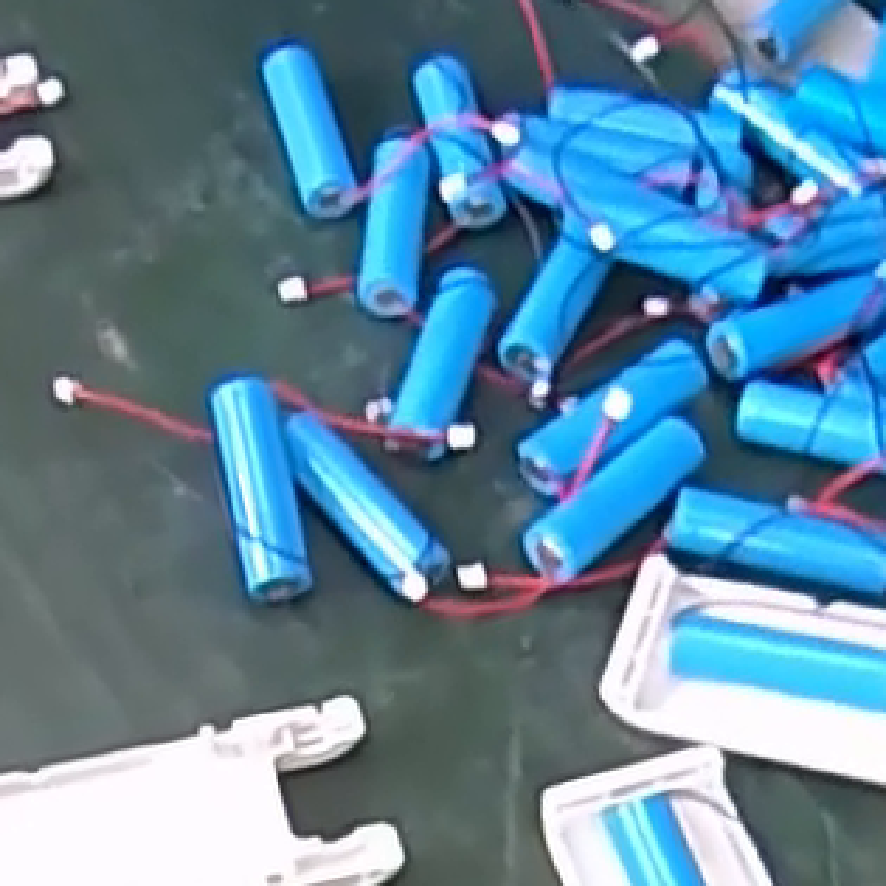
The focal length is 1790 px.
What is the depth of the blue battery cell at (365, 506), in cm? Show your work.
Endpoints: (284, 422), (432, 585)
True span ≈ 4.9 cm
Apparent span = sqrt((432 - 284)^2 + (585 - 422)^2) = 220 px
Depth = focal length * true span / apparent span = 1790 * 4.9 / 220 = 39.9 cm
